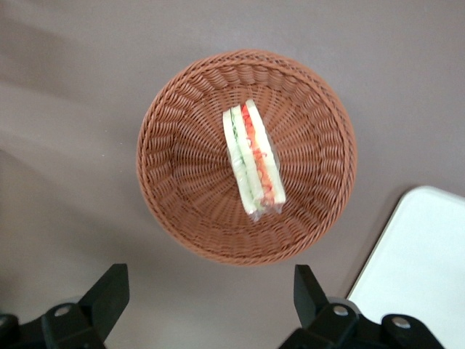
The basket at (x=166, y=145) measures 28.9 cm across.
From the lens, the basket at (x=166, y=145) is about 41.0 cm away.
